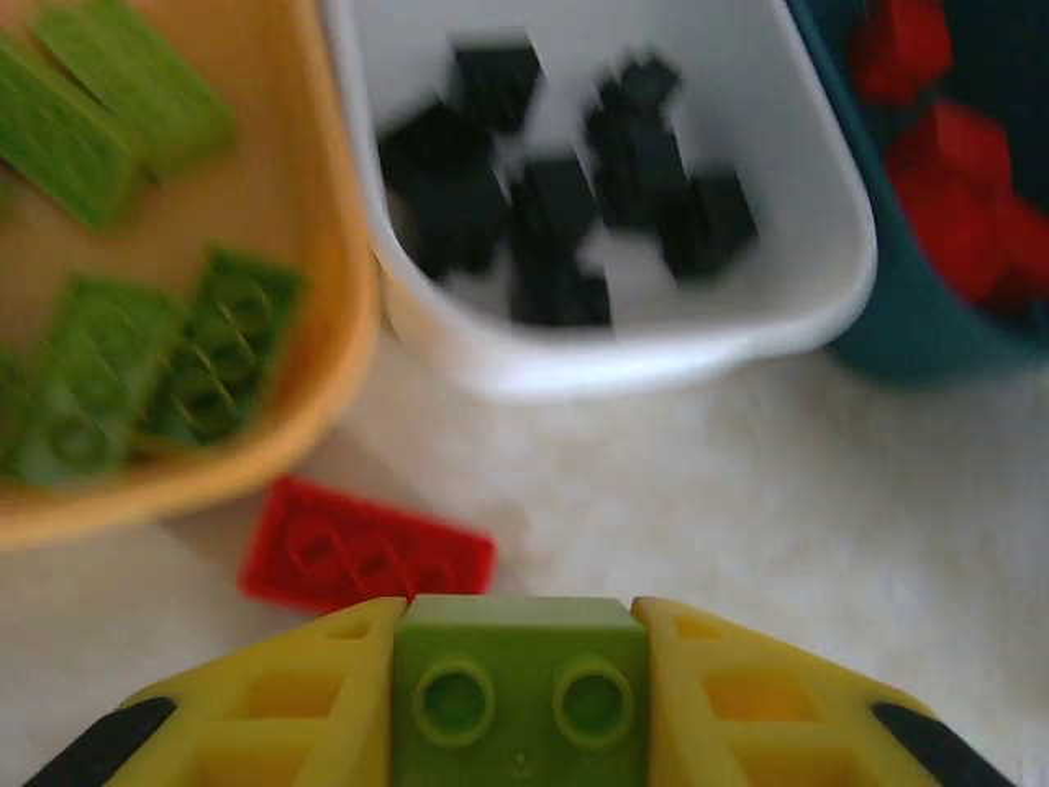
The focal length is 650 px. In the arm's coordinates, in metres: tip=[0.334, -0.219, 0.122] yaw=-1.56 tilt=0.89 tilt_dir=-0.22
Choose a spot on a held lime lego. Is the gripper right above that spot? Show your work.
Held lime lego: pixel (522, 648)
Going straight down, the gripper lands at: (519, 634)
Offset right in the picture ≈ -0.006 m
Offset up in the picture ≈ -0.002 m
Picture right, in the arm's axes = (cos(yaw), sin(yaw)) = (cos(-1.56), sin(-1.56)) = (0.011, -1.000)
Picture up, in the arm's axes = (-sin(yaw), cos(yaw)) = (1.000, 0.011)
Move = offset right * picture right + offset up * picture up = -0.006 * (0.011, -1.000) + (-0.002) * (1.000, 0.011) = (-0.002, 0.006) m
Target = tip + move = (0.334, -0.219) + (-0.002, 0.006) = (0.332, -0.213) m
Length of the move = sqrt((-0.002)^2 + 0.006^2) = 0.006 m
Lined up (within 0.02 m)? 0.006 < 0.02, so yes
